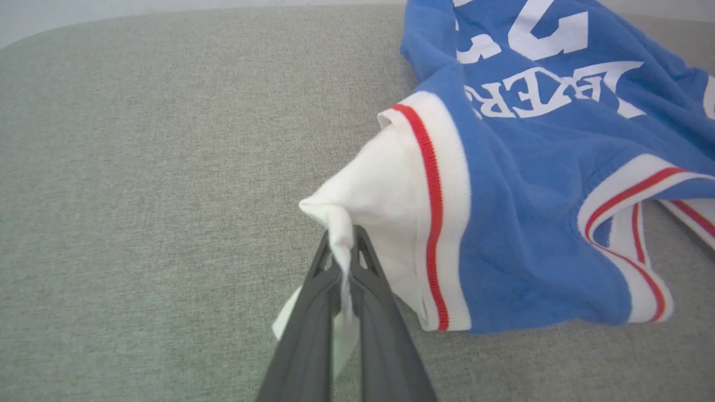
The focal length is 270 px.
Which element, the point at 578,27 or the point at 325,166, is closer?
the point at 325,166

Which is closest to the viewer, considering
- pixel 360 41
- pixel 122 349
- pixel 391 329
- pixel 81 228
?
pixel 391 329

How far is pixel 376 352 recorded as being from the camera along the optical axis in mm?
59

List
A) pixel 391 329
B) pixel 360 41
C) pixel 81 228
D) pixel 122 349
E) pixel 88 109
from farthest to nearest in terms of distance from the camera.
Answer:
pixel 360 41 > pixel 88 109 > pixel 81 228 > pixel 122 349 > pixel 391 329

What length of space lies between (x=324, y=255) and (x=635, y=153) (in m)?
0.156

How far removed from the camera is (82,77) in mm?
197

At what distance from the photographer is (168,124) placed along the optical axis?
0.170 meters

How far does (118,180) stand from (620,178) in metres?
0.257

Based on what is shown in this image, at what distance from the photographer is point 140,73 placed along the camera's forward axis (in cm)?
19.7

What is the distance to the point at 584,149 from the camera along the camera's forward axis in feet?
0.411

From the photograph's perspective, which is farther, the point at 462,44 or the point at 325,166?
the point at 462,44

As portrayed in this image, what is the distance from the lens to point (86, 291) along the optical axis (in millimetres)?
122

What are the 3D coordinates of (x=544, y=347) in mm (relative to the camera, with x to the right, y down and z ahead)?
(83, 67, 119)

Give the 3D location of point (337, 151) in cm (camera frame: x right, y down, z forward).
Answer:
(-1.0, -2.5, 16.1)

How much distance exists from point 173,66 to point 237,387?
21.4 centimetres

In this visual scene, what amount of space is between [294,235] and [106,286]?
87mm

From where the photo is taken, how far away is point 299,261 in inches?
5.11

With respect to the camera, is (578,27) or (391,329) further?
(578,27)

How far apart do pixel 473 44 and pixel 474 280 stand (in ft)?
0.611

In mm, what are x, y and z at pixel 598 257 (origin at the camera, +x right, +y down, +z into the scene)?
(100, 26, 111)

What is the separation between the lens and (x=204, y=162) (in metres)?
0.156

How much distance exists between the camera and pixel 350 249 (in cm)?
8.6
